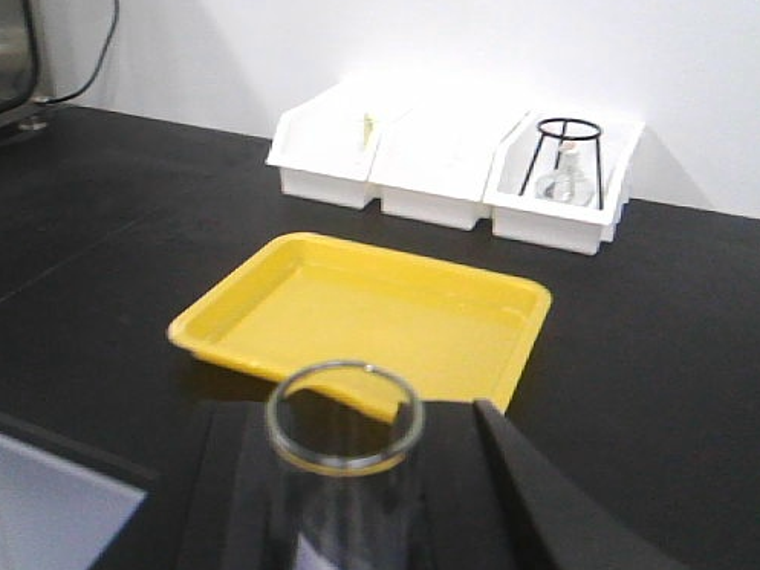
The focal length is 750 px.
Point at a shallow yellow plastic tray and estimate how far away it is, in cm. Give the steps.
Location: (314, 298)
Edge pixels: (211, 290), (528, 355)
Apparent size = sqrt((528 - 211)**2 + (355 - 290)**2) = 324 px
Physical size ~ 33.0 cm
Distance from the camera = focal length * physical size / apparent size = 750 * 33.0 / 324 = 76.4 cm
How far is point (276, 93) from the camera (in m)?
1.29
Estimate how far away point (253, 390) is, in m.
0.69
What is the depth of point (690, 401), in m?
0.68
